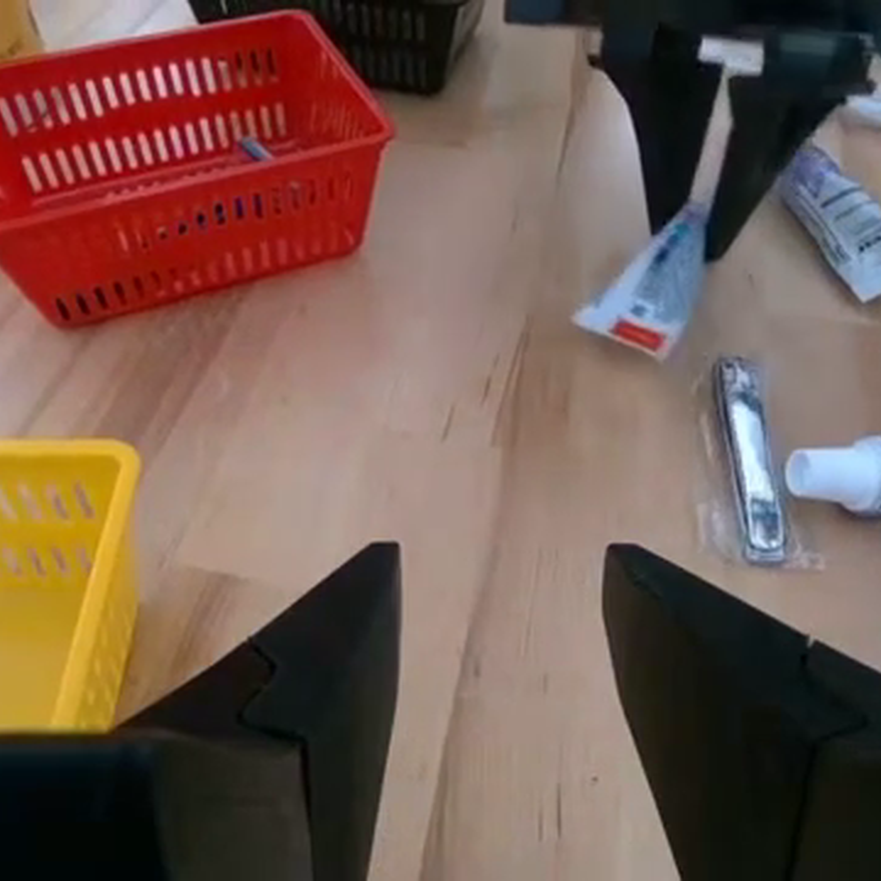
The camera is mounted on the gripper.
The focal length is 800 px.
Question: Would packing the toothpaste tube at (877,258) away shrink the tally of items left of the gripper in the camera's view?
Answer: no

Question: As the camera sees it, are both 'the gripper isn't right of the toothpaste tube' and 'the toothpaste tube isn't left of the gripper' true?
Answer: yes

